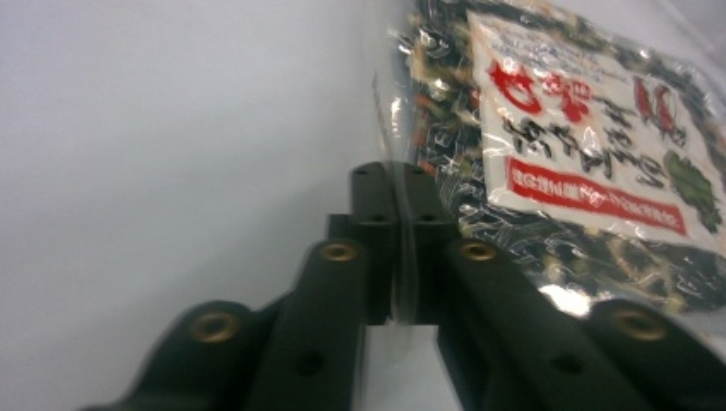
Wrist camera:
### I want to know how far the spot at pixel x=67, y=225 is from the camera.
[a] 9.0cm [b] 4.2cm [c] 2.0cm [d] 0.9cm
[a]

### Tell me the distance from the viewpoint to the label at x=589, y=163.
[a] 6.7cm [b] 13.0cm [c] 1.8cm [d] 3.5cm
[b]

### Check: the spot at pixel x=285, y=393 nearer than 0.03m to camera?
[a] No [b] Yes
[a]

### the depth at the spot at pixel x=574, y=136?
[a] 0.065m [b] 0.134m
[b]

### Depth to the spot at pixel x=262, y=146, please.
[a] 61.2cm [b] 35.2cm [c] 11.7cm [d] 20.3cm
[c]

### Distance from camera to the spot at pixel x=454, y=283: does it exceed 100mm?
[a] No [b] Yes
[a]

